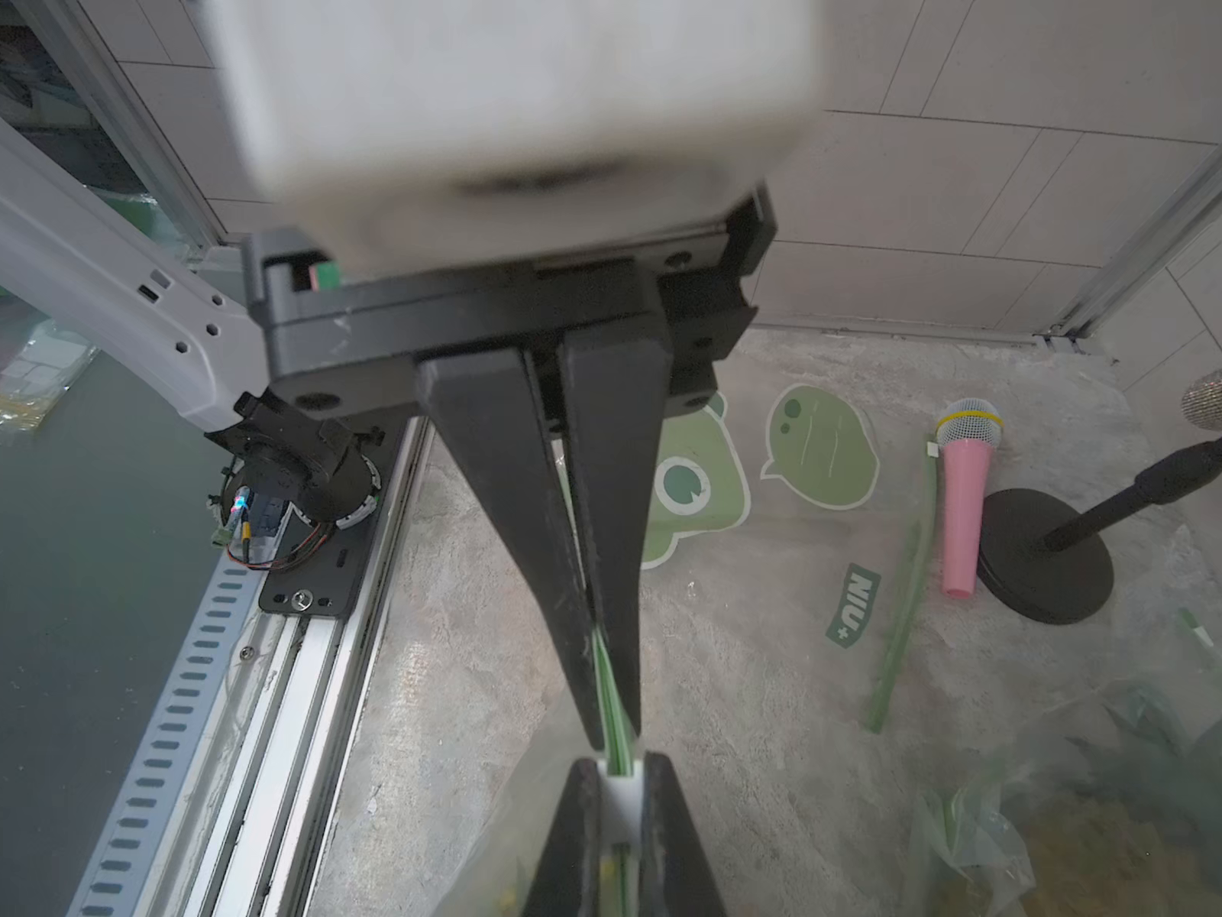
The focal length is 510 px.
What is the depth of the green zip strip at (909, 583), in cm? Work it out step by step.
Physical size ≈ 24.2 cm
Edge pixels: (876, 733), (937, 458)
Size in pixels = sqrt((937 - 876)^2 + (733 - 458)^2) = 282 px
Distance from the camera = focal length * physical size / size in pixels = 510 * 24.2 / 282 = 43.8 cm
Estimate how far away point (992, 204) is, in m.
0.53
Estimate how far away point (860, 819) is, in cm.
36.0
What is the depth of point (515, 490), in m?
0.10
